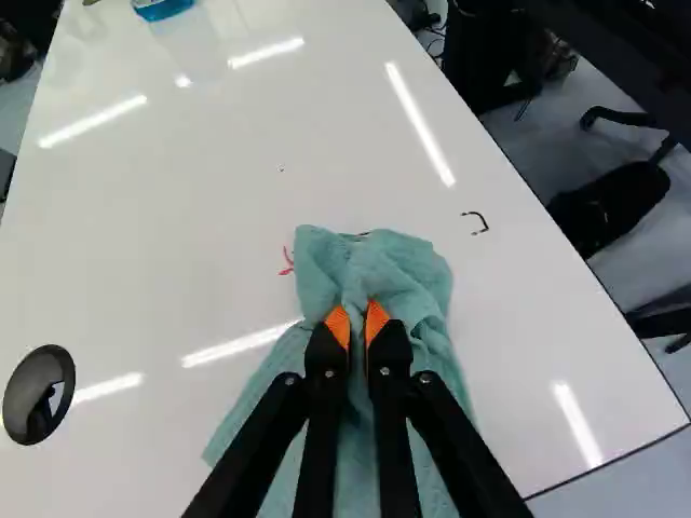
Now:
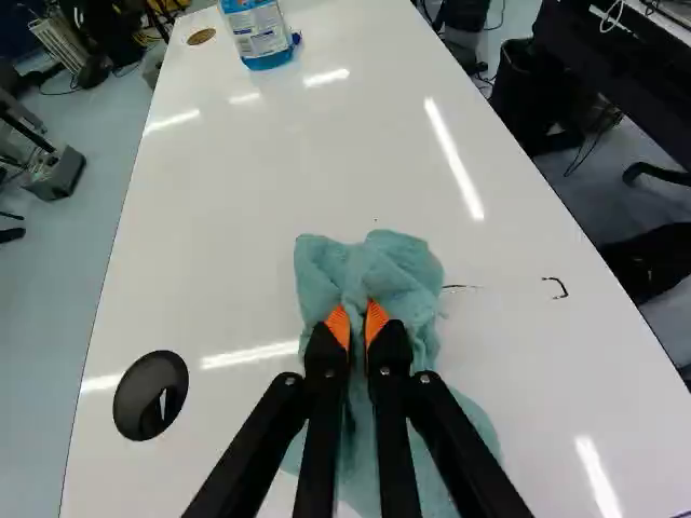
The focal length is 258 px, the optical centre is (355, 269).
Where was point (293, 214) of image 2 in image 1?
[189, 175]
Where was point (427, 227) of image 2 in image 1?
[339, 173]
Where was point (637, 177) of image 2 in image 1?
[594, 122]
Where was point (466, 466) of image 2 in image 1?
on the gripper
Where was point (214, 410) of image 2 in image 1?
[104, 404]
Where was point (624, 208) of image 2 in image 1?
[581, 156]
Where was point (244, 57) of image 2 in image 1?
[137, 7]
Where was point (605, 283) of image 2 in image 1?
[530, 213]
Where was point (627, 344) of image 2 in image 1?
[553, 276]
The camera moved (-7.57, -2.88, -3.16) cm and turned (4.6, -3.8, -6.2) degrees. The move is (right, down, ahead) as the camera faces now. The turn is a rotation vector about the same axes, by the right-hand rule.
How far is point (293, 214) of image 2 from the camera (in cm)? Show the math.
Same point in image 1: (189, 175)
Lens distortion: small
With the camera's turn undone = (189, 175) rotated by (-4.6, 3.8, 6.2) degrees = (225, 186)
Parallax in x = 225 - 293 = -68 px
Pixels from centre = 225 - 355 = -130 px
Depth = (focal length * move right - pixels from centre * move ahead) / parallax = (258 * (-7.57) - (-130) * (-3.16)) / (-68) = (-1953.06 - 410.8) / (-68) = -2363.86 / (-68) = 34.8 cm
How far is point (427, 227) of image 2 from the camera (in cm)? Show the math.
Same point in image 1: (339, 173)
Lens distortion: small
With the camera's turn undone = (339, 173) rotated by (-4.6, 3.8, 6.2) degrees = (365, 196)
Parallax in x = 365 - 427 = -62 px
Pixels from centre = 365 - 355 = 10 px
Depth = (focal length * move right - pixels from centre * move ahead) / parallax = (258 * (-7.57) - 10 * (-3.16)) / (-62) = (-1953.06 - (-31.6)) / (-62) = -1921.46 / (-62) = 31.0 cm
